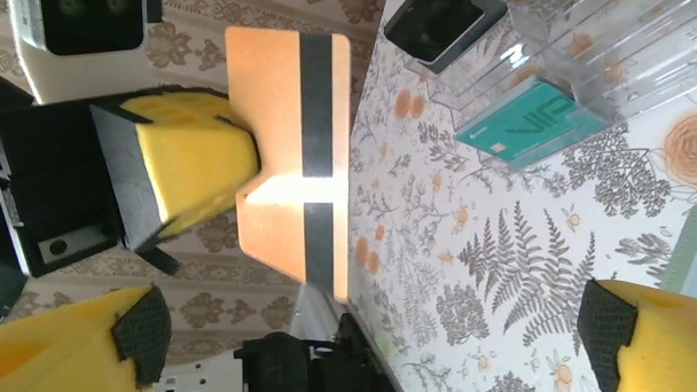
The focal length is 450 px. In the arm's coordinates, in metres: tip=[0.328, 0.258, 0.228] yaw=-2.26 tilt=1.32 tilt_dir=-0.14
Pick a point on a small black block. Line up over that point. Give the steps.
Small black block: at (441, 14)
Where the gripper would land: right of the picture
Gap right in the picture ~ -0.095 m
Gap up in the picture ~ 0.217 m
Picture right, in the arm's axes = (cos(yaw), sin(yaw)) = (cos(-2.26), sin(-2.26)) = (-0.636, -0.772)
Picture up, in the arm's axes = (-sin(yaw), cos(yaw)) = (0.772, -0.636)
Move = gap right * picture right + gap up * picture up = -0.095 * (-0.636, -0.772) + 0.217 * (0.772, -0.636) = (0.228, -0.065) m
Goal = tip + move = (0.328, 0.258) + (0.228, -0.065) = (0.556, 0.193) m
Distance to move = sqrt(0.228**2 + (-0.065)**2) = 0.237 m
Lined up to begin with (within 0.02 m)? 0.237 >= 0.02, so no
